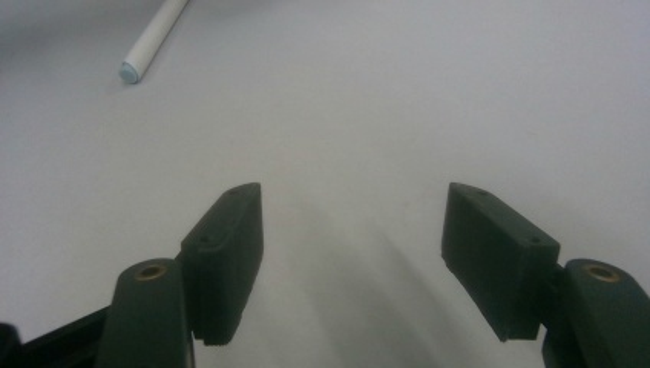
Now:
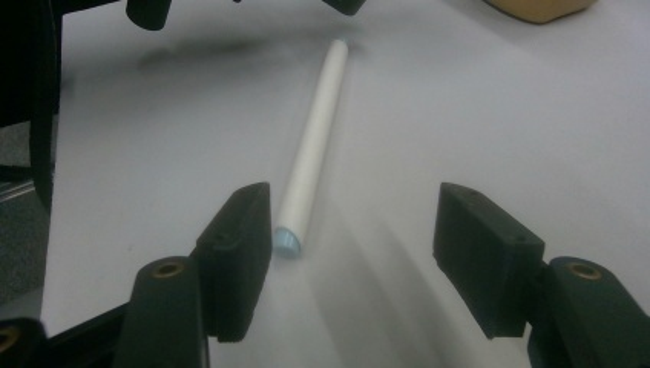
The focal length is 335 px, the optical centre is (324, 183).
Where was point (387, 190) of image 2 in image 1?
[194, 86]
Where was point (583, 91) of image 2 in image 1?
[347, 16]
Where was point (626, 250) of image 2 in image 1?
[338, 98]
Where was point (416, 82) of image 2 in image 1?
[233, 20]
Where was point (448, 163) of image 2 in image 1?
[241, 66]
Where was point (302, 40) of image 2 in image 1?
out of view
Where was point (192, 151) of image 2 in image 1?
[48, 79]
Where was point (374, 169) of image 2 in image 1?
[188, 75]
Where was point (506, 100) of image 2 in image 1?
[294, 25]
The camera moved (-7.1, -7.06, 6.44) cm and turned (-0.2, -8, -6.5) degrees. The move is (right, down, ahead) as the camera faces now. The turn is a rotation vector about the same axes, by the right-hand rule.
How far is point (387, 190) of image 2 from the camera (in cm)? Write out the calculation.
Match in image 1: (194, 86)
Lens distortion: small
Corrected for the turn = (194, 86) rotated by (0.2, 8, 6.5) degrees = (256, 78)
Disparity in x = 256 - 387 = -131 px
Pixels from centre = 256 - 324 = -68 px
Depth = (focal length · move right - pixels from centre · move ahead) / disparity = (335 · (-7.1) - (-68) · 6.44) / (-131) = (-2378.5 - (-437.92)) / (-131) = -1940.58 / (-131) = 14.8 cm
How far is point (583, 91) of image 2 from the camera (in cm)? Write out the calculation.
Match in image 1: (347, 16)
Lens distortion: small
Corrected for the turn = (347, 16) rotated by (0.2, 8, 6.5) degrees = (414, 17)
Disparity in x = 414 - 583 = -169 px
Pixels from centre = 414 - 324 = 90 px
Depth = (focal length · move right - pixels from centre · move ahead) / disparity = (335 · (-7.1) - 90 · 6.44) / (-169) = (-2378.5 - 579.6) / (-169) = -2958.1 / (-169) = 17.5 cm
